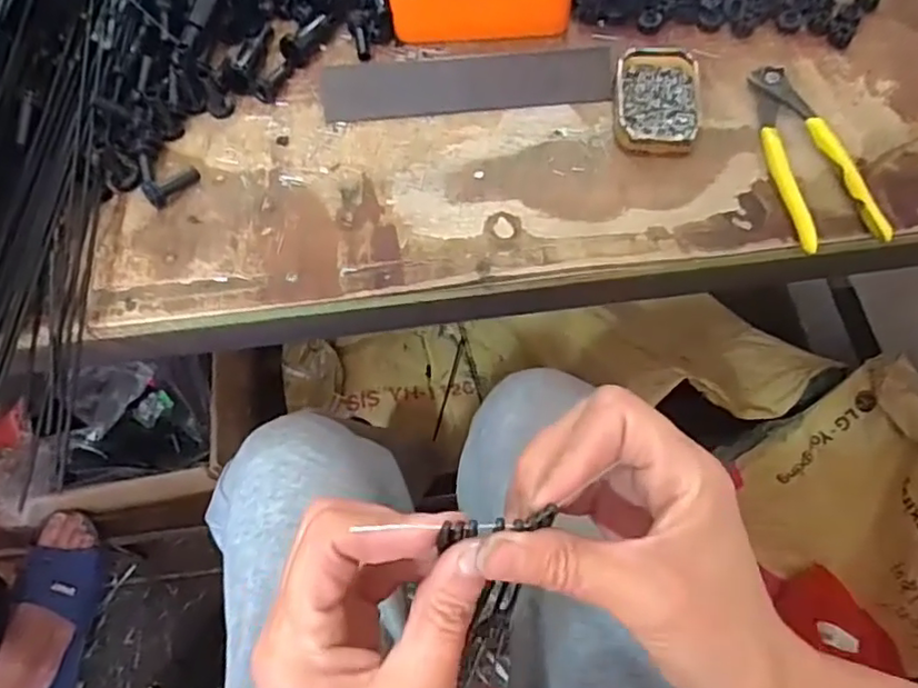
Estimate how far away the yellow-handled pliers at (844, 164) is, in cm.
46.8
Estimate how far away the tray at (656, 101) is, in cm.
49.3
